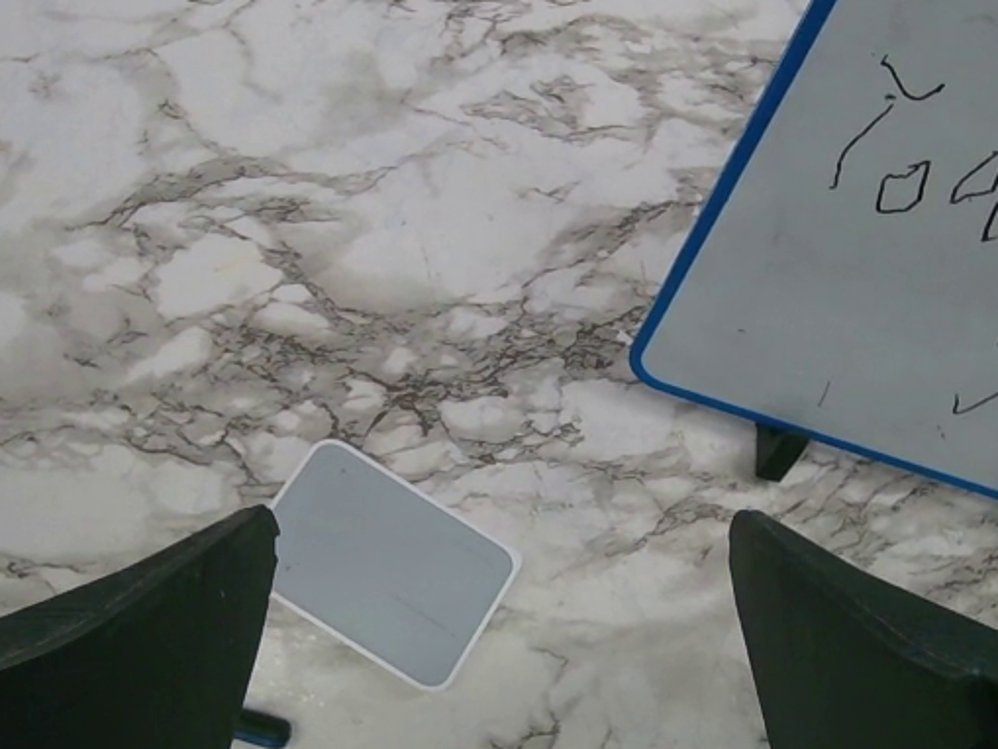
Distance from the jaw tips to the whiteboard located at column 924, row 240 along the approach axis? Something like 14.0 cm.
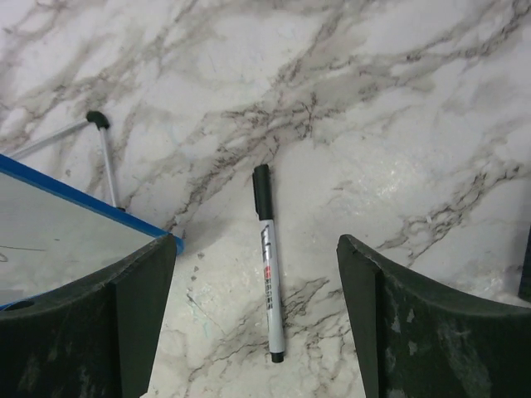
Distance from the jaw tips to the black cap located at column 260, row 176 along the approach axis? Something like 9.1 cm.
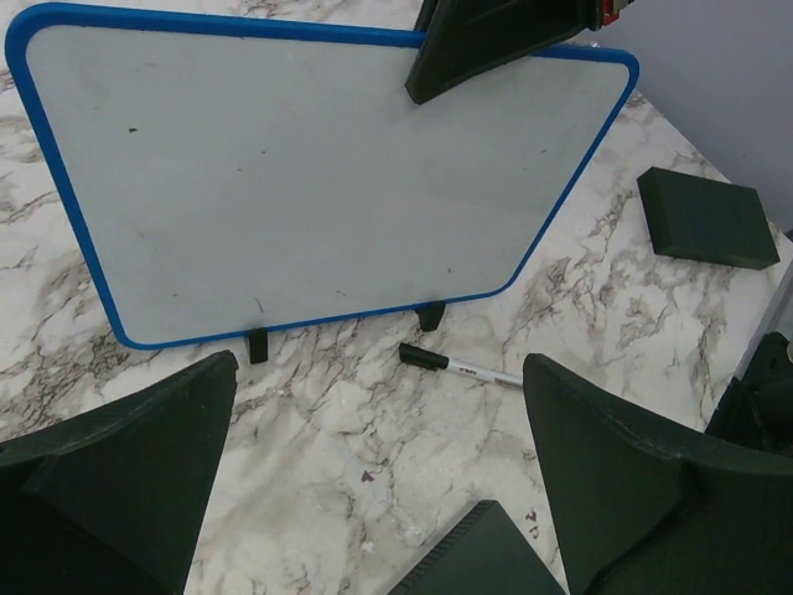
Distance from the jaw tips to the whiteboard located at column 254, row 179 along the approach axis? Something like 12.1 cm.
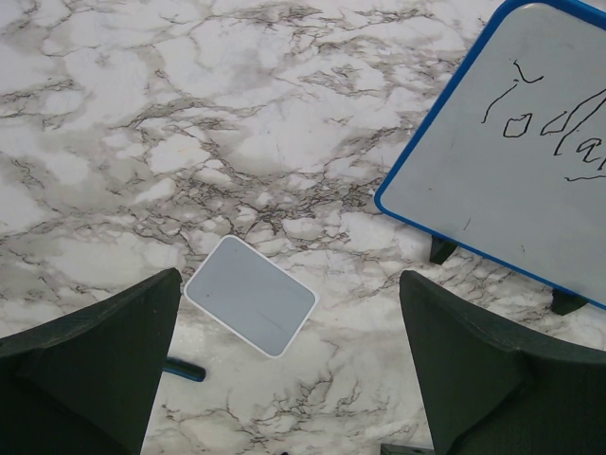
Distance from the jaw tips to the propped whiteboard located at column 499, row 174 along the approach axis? Something like 13.6 cm.
